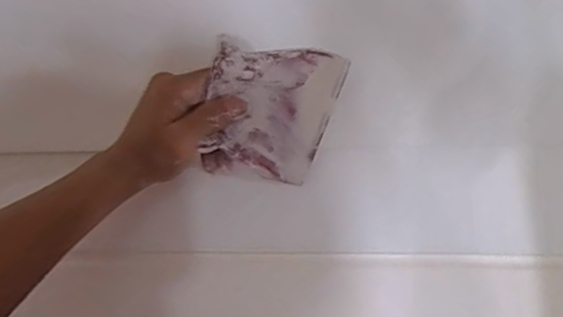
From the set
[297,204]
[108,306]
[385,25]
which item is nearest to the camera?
[385,25]

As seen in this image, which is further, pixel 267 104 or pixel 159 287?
pixel 159 287

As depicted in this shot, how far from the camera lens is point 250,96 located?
0.459 metres

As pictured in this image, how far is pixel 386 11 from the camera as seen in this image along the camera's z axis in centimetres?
45.5

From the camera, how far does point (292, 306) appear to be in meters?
0.537

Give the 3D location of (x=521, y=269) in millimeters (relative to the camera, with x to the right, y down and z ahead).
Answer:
(214, 99, 494)

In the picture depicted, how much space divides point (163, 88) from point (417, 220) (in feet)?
0.830

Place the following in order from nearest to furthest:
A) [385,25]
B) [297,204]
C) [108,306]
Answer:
[385,25] < [297,204] < [108,306]

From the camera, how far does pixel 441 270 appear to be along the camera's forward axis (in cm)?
50.7

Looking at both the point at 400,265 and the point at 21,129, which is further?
the point at 21,129

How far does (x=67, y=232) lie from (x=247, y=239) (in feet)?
0.521

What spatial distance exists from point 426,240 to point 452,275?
0.126 ft

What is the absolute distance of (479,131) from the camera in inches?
19.05

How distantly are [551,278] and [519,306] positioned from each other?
0.037 metres

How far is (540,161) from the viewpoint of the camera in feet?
1.592

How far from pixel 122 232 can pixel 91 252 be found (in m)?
0.039

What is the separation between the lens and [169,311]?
556 mm

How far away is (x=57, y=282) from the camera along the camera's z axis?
575 mm

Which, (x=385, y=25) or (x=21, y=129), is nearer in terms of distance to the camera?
(x=385, y=25)

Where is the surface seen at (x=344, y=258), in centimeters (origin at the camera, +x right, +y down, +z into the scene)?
(5.9, 9.2, 52.2)

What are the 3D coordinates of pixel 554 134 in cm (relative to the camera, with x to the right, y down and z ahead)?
(23.8, -2.1, 47.7)

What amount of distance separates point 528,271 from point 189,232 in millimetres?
310

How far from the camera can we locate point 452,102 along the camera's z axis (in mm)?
477
